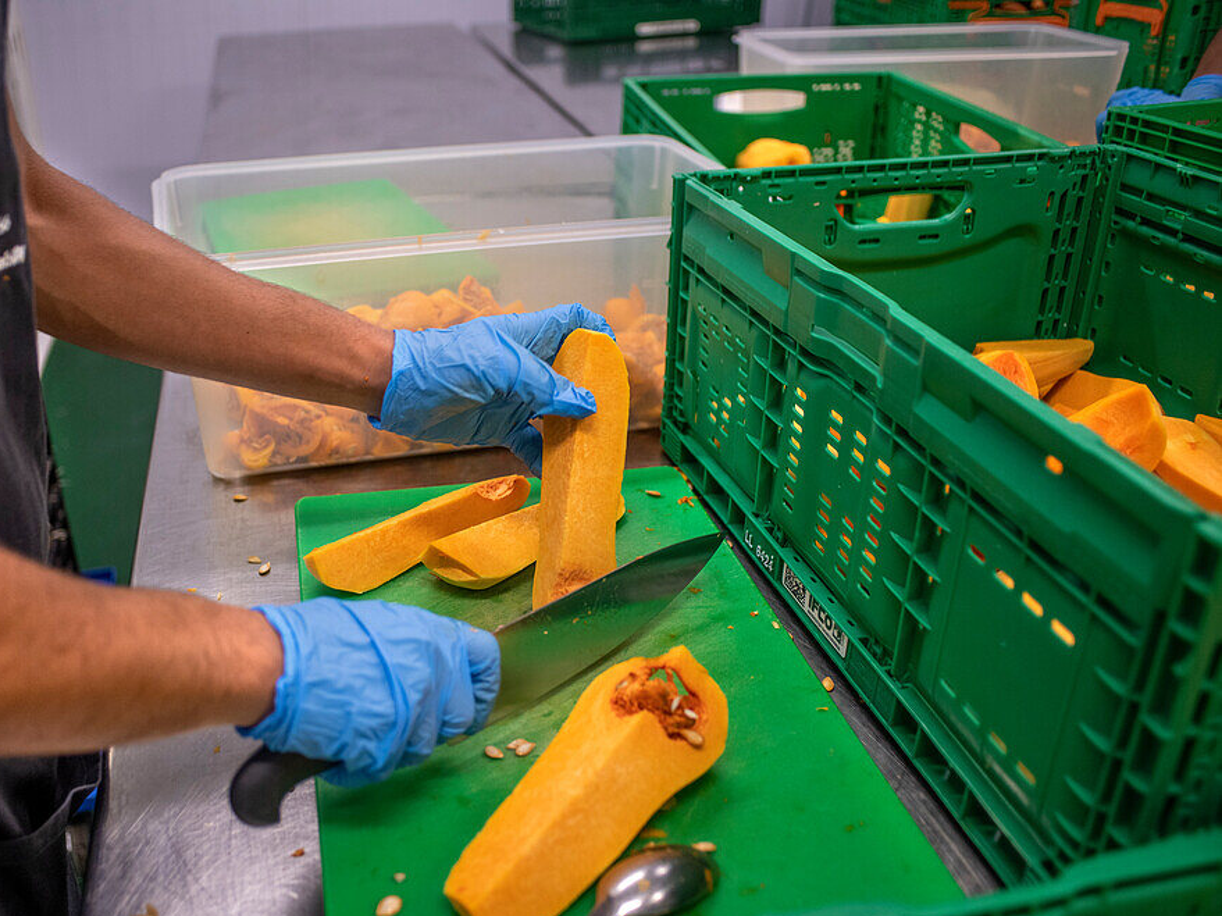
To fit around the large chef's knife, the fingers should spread 4.9 centimetres.
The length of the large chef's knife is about 33.8 centimetres.
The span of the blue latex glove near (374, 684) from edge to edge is 9.4 centimetres.
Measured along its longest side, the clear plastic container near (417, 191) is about 57.0 centimetres.
